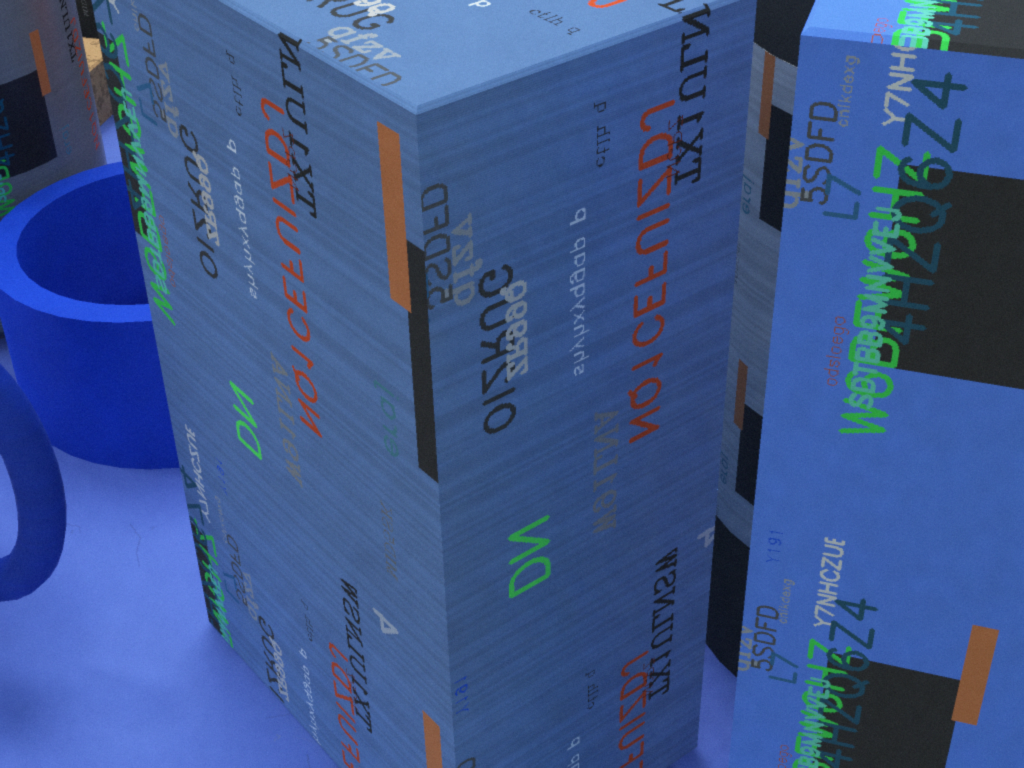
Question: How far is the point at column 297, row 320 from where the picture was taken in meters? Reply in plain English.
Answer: The distance between the lens and the point at column 297, row 320 is 0.254 m.

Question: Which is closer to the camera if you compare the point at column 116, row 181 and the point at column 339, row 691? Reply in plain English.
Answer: Comparing how far the point at column 116, row 181 and the point at column 339, row 691 are from the camera, the nearer is the point at column 339, row 691.

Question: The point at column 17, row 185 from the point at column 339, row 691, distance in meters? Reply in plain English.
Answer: The estimated distance from the point at column 339, row 691 to the point at column 17, row 185 is 0.206 m.

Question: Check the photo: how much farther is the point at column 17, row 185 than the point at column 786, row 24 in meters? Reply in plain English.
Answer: The depth gap between the point at column 786, row 24 and the farther point at column 17, row 185 is 0.179 m.

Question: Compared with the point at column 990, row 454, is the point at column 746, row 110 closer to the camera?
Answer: no

